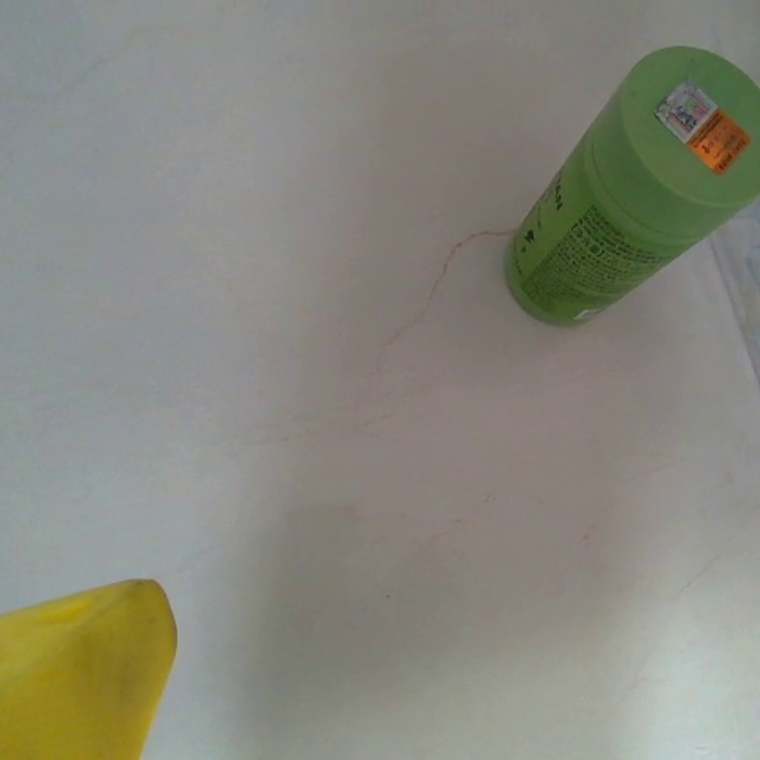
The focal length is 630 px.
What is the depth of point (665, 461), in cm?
26.0
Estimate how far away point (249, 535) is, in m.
0.216
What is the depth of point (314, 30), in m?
0.266
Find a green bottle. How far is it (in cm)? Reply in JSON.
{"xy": [681, 149], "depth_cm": 16.2}
